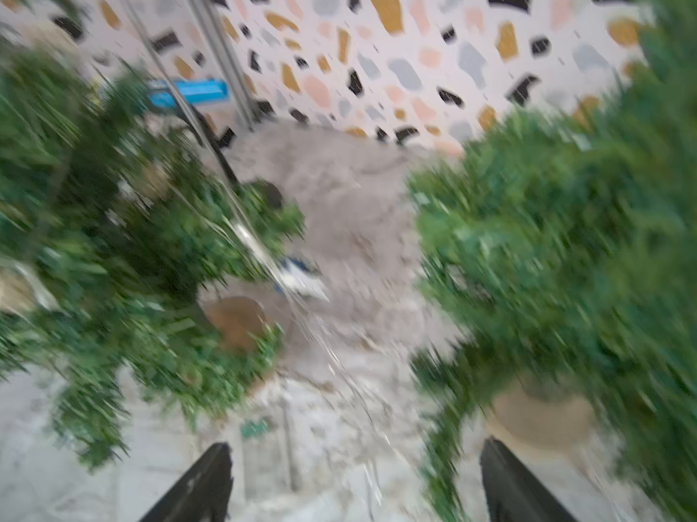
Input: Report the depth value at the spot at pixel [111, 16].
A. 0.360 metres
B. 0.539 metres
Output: B. 0.539 metres
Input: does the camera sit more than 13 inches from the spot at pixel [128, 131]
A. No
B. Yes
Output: A. No
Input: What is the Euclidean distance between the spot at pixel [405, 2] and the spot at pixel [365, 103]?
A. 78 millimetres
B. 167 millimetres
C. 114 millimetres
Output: B. 167 millimetres
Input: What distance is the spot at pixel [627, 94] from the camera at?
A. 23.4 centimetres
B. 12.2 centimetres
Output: B. 12.2 centimetres
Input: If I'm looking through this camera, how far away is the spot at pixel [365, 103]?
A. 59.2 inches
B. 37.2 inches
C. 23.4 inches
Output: C. 23.4 inches
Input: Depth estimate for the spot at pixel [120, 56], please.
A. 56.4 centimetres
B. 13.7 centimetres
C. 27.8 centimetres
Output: A. 56.4 centimetres
